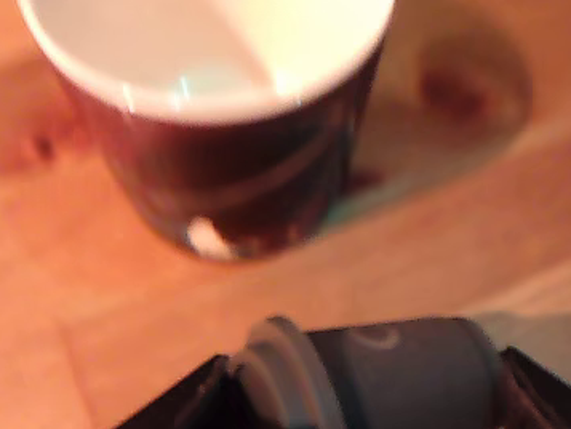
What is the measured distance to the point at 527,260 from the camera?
8.50 inches

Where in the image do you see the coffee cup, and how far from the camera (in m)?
(205, 31), 0.221 m

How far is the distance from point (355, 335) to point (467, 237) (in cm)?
11.1

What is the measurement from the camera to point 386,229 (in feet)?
0.722

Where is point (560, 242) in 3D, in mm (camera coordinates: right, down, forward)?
(84, 9, 219)

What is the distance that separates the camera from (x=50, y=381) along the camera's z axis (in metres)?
0.197

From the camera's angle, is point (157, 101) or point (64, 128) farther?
point (64, 128)

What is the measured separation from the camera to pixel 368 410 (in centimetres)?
10.7

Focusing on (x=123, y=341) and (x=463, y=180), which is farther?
(x=463, y=180)

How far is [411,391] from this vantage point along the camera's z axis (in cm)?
11.1

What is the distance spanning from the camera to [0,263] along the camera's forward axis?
0.213 metres

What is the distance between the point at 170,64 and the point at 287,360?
13.6cm

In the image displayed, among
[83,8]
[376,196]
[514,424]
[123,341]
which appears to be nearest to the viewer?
[514,424]

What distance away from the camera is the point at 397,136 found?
0.775ft

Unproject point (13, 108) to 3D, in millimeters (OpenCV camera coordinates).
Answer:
(-87, -34, 238)

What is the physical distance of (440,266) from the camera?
21.5cm

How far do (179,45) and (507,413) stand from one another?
14.8 cm

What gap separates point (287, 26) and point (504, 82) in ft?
0.273
